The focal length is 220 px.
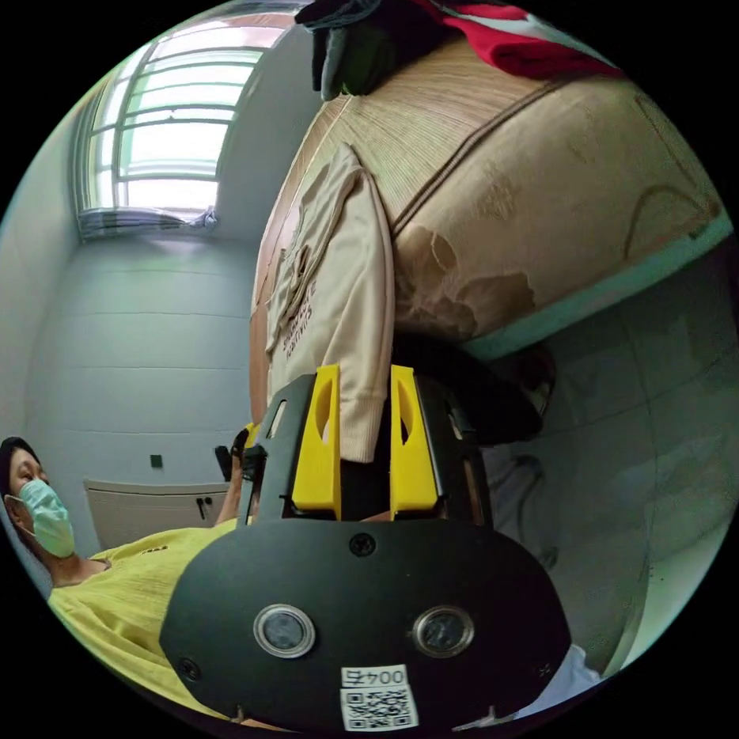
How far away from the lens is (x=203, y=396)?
5.971ft

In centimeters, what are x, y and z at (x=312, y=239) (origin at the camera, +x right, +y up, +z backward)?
(-14.9, 34.1, -51.5)

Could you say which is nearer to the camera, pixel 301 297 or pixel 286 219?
pixel 301 297

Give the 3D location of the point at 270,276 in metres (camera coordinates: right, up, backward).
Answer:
(-0.536, 0.508, -1.079)

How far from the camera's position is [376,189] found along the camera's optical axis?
0.29 meters

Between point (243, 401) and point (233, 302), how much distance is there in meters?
1.12

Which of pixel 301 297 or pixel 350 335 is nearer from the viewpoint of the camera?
pixel 350 335

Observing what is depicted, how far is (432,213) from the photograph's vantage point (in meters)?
0.20

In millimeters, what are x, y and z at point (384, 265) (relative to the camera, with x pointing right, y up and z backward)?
(19, 128, -257)

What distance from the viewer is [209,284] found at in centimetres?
207.4

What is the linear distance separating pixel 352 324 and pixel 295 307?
14.10 inches

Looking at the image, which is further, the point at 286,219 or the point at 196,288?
the point at 196,288

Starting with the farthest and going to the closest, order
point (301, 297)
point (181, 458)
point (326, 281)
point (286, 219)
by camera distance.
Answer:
point (181, 458)
point (286, 219)
point (301, 297)
point (326, 281)

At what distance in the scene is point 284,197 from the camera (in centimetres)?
113.7

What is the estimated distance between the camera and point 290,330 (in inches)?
23.73

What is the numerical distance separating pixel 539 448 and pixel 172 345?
9.500 ft

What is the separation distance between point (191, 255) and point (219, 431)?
7.109 ft

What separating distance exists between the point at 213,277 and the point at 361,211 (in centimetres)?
269.9

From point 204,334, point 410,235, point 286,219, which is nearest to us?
point 410,235

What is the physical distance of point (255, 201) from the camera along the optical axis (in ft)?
6.27

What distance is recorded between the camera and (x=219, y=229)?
2127 mm

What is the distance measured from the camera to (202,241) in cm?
211.7

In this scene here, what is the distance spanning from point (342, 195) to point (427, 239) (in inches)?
10.80
